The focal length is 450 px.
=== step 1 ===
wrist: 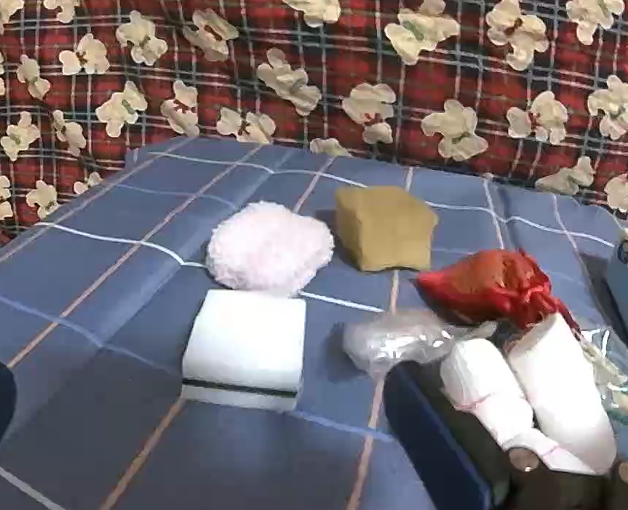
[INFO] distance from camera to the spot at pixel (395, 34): 0.410m.
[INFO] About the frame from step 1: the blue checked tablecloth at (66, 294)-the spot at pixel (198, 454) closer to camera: The spot at pixel (198, 454).
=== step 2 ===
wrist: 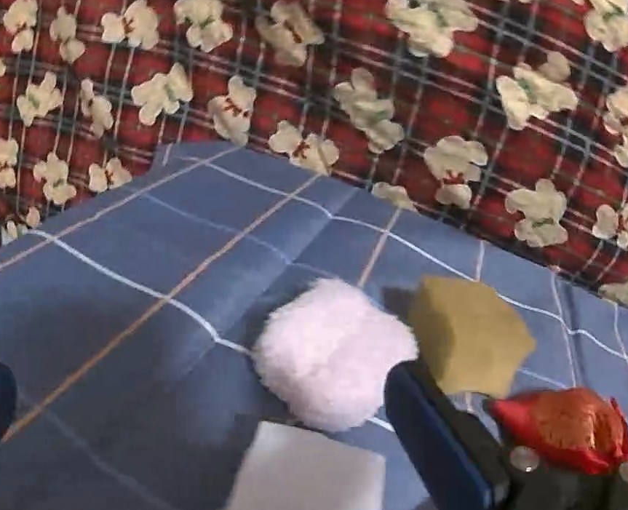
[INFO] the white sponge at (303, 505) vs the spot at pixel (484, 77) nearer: The white sponge at (303, 505).
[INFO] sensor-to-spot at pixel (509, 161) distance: 0.377m.
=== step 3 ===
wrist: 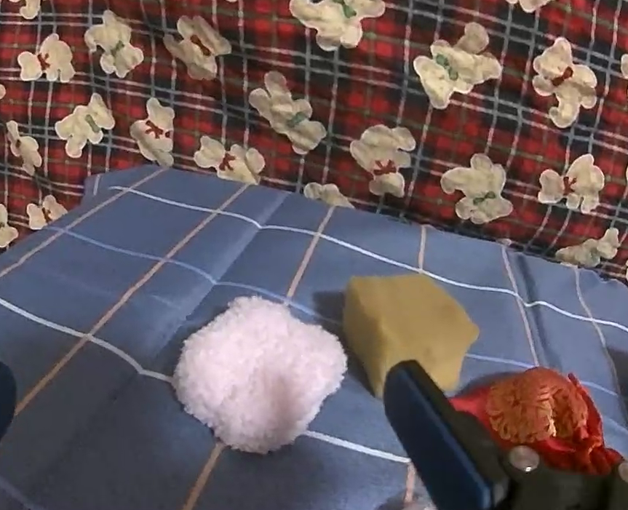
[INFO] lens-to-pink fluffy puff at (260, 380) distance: 0.186m.
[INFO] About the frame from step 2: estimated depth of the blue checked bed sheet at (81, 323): 0.195m.
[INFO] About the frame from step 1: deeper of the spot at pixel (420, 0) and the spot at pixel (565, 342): The spot at pixel (420, 0).
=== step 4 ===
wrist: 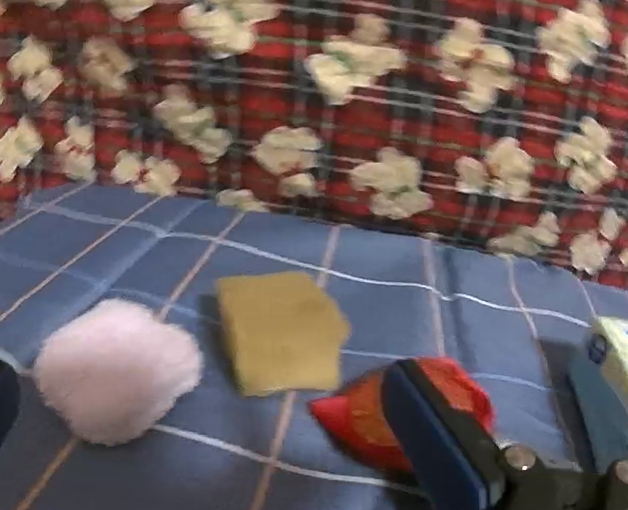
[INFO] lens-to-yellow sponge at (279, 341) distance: 0.216m.
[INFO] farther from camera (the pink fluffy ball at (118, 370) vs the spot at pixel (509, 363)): The spot at pixel (509, 363).
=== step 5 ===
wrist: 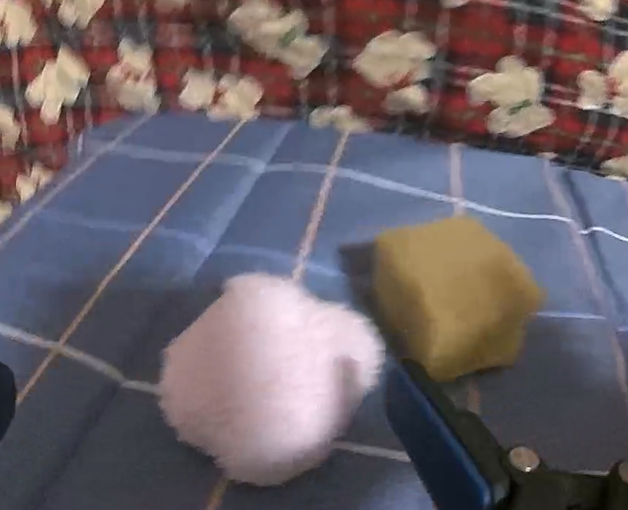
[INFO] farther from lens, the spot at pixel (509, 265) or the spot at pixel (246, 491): The spot at pixel (509, 265).
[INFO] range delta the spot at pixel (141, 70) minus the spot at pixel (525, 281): 0.187m.
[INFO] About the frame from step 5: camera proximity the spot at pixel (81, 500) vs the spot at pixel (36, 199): The spot at pixel (81, 500).
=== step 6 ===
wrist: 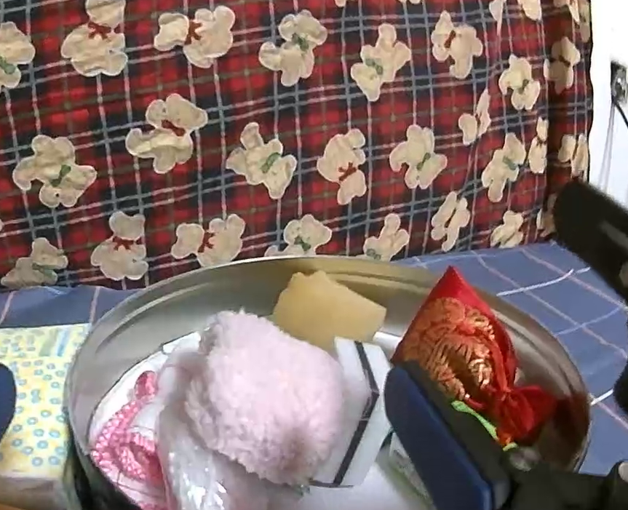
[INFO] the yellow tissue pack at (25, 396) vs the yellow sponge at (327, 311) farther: The yellow sponge.
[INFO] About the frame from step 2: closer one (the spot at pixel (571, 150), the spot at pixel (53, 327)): The spot at pixel (53, 327).
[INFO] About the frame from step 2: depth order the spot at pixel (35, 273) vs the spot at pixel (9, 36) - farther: The spot at pixel (9, 36).
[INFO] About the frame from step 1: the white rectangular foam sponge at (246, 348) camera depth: 0.201m.
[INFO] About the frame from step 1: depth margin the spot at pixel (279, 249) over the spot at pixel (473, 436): 0.185m.
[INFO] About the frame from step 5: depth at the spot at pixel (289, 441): 0.133m.
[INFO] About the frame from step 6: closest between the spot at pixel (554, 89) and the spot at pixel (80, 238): The spot at pixel (80, 238).
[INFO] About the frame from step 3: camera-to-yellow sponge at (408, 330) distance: 0.225m.
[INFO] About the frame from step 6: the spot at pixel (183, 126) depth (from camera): 0.382m.
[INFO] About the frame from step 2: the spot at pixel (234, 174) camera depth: 0.397m.
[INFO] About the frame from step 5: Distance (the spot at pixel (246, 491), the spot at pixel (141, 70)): 0.366m.
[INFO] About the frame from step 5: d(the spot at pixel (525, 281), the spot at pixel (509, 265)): 0.010m.
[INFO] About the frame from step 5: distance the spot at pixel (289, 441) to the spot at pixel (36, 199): 0.242m.
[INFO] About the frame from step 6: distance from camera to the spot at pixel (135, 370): 0.250m.
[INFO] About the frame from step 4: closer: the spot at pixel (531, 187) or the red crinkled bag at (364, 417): The red crinkled bag at (364, 417).
